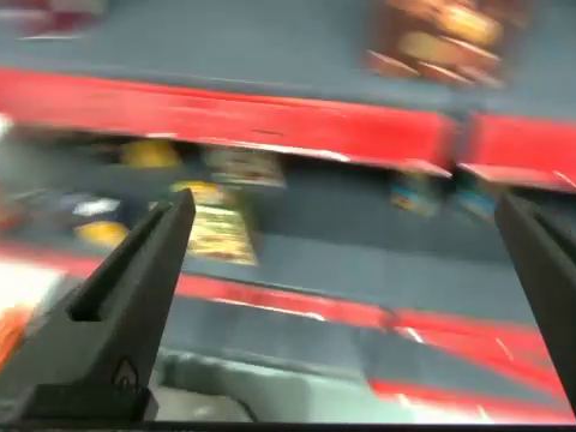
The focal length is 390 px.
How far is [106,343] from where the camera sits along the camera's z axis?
7.4cm

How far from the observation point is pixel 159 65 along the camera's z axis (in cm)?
29.3

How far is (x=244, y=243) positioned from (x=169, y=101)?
322 millimetres

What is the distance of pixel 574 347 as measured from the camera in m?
0.080

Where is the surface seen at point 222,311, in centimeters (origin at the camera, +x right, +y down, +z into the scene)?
(-15.9, 24.0, 100.9)

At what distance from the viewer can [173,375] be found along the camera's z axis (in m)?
1.050

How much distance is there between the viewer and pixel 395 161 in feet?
0.906

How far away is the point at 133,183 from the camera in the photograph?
29.86 inches

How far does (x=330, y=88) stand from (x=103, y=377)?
0.235 meters

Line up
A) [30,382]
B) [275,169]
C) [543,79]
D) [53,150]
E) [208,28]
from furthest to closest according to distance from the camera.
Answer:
1. [53,150]
2. [275,169]
3. [208,28]
4. [543,79]
5. [30,382]

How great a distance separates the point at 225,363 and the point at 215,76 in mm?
913

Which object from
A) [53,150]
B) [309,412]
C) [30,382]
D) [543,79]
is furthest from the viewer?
[309,412]

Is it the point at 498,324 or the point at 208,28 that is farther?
the point at 498,324

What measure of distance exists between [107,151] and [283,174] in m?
0.325

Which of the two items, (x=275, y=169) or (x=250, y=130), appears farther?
(x=275, y=169)

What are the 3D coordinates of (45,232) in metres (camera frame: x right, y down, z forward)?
(-0.422, 0.028, 0.727)

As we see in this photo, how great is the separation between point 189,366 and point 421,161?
95.9 cm

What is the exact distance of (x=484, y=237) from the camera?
0.626 m

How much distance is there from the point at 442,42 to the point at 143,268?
0.746ft

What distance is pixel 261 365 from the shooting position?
3.234 ft

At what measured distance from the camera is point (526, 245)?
0.330 ft

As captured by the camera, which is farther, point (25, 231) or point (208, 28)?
point (25, 231)

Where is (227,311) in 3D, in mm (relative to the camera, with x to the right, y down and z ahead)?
(-147, 240, 1008)
